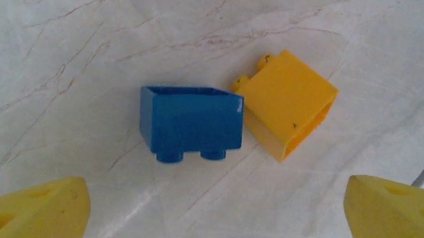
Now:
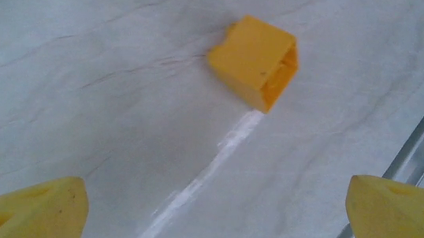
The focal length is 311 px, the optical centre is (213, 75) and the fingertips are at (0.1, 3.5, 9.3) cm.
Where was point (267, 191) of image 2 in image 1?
[302, 190]
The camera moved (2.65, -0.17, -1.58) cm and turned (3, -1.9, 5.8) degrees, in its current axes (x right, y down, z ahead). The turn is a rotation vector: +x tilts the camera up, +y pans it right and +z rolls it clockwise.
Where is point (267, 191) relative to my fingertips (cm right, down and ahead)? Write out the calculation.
In image 1: (302, 190)
Lens distortion: small
Corrected for the turn = (302, 190) rotated by (-3, 1.9, -5.8) degrees = (328, 200)
Shift in x = 328 − 267 = 61 px
Pixels from centre = 328 − 213 = 115 px
Depth = (focal length × move right − pixels from centre × move ahead) / shift = (311 × 2.65 − 115 × (-1.58)) / 61 = (824.15 − (-181.7)) / 61 = 1005.85 / 61 = 16.5 cm
Right of the camera = (x − centre x) × depth / focal length = (267 − 213) × 16.5 / 311 = 2.9 cm
Down from the camera = (y − centre y) × depth / focal length = (191 − 75) × 16.5 / 311 = 6.2 cm
Offset = (right, down, depth) − fingertips = (2.9, 6.2, 16.5) − (0.1, 3.5, 9.3) = (2.8, 2.7, 7.2) cm
Would the fingertips close on that exact spot? no
